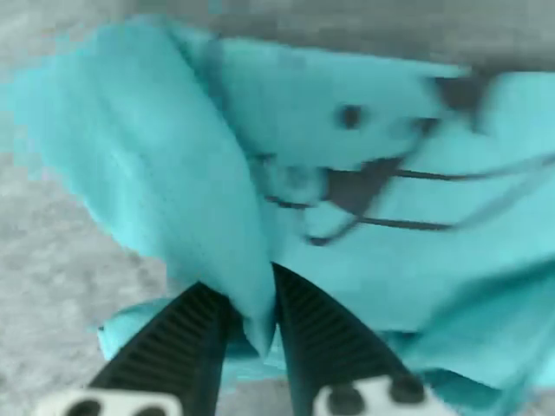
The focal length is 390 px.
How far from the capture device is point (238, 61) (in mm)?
129

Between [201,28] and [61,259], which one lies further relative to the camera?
[61,259]

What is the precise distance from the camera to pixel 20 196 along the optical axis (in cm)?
15.0

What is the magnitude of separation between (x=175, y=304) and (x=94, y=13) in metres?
0.094

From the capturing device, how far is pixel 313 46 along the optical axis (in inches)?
5.11

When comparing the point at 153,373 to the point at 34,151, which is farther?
the point at 34,151

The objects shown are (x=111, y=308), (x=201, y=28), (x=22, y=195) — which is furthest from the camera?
(x=111, y=308)

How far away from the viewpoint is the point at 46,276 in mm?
166

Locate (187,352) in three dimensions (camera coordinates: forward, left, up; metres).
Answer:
(0.090, 0.020, -0.033)

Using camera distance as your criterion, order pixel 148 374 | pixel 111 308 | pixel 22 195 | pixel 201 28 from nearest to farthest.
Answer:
1. pixel 148 374
2. pixel 201 28
3. pixel 22 195
4. pixel 111 308

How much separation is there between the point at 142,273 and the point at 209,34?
3.89 inches

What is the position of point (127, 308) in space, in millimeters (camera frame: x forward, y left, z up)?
(171, 65, -43)

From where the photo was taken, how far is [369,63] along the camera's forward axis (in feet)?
0.435

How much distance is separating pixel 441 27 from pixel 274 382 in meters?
0.168

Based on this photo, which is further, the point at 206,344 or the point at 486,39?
the point at 486,39

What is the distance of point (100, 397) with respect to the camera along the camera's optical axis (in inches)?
2.86

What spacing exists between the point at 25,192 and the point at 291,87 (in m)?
0.108

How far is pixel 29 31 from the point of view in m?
0.126

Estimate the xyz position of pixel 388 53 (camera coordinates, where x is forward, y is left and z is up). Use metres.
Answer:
(0.131, -0.037, 0.052)

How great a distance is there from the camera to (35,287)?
168mm

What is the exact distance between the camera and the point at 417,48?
13.1 centimetres

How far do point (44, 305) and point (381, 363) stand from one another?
15.2cm

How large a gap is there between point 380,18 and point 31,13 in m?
0.111
